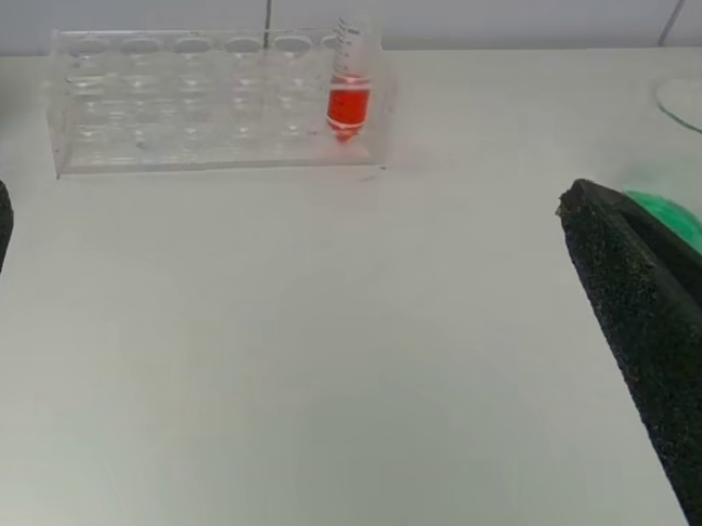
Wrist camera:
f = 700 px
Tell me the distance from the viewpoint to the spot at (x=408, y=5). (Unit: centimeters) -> approximately 63.9 cm
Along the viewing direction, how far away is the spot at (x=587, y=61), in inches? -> approximately 27.6 in
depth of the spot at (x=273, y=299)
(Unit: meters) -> approximately 0.436 m
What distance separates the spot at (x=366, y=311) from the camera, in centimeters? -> approximately 44.1 cm
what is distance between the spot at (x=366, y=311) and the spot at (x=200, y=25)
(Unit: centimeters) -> approximately 32.4 cm
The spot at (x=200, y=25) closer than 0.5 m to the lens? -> no
